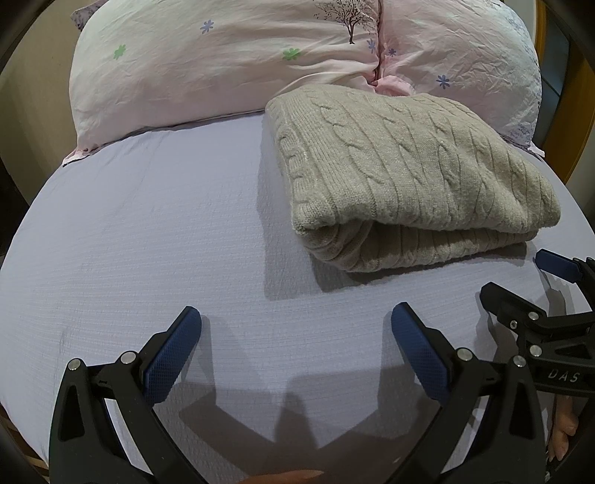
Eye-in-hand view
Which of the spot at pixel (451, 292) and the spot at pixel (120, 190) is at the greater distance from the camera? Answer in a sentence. Of the spot at pixel (451, 292) and the spot at pixel (120, 190), the more distant from the viewpoint is the spot at pixel (120, 190).
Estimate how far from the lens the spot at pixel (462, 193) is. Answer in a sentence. The scene depth at the spot at pixel (462, 193) is 12 centimeters.
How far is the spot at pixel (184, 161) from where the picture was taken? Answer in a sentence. The spot at pixel (184, 161) sits 20 centimeters from the camera.
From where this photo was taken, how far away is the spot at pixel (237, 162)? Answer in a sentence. From the look of it, the spot at pixel (237, 162) is 19 centimeters from the camera.
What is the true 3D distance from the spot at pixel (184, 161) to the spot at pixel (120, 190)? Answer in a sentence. The 3D distance between the spot at pixel (184, 161) and the spot at pixel (120, 190) comes to 8 centimeters.
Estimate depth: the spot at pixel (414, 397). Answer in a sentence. The camera is separated from the spot at pixel (414, 397) by 9 centimeters.
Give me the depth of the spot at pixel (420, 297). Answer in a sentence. Along the camera's viewing axis, the spot at pixel (420, 297) is 12 centimeters out.
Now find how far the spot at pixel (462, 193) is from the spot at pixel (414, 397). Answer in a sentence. The spot at pixel (462, 193) lies at a distance from the spot at pixel (414, 397) of about 13 centimeters.
